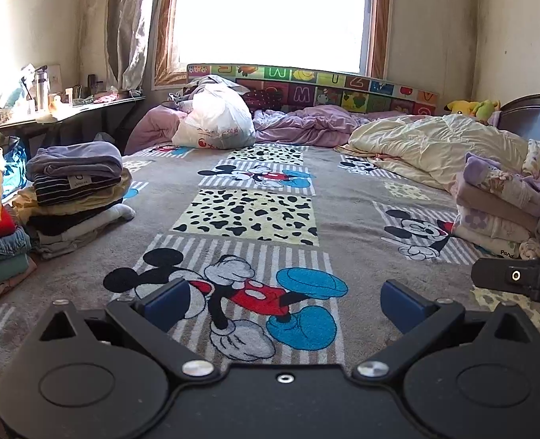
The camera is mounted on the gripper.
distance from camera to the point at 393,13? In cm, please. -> 147.4cm
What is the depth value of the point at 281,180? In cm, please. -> 91.6cm
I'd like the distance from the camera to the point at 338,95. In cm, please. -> 174.6cm
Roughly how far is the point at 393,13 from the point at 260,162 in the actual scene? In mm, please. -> 1466mm
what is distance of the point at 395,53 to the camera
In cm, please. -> 159.6cm
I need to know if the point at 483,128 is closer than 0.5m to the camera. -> no
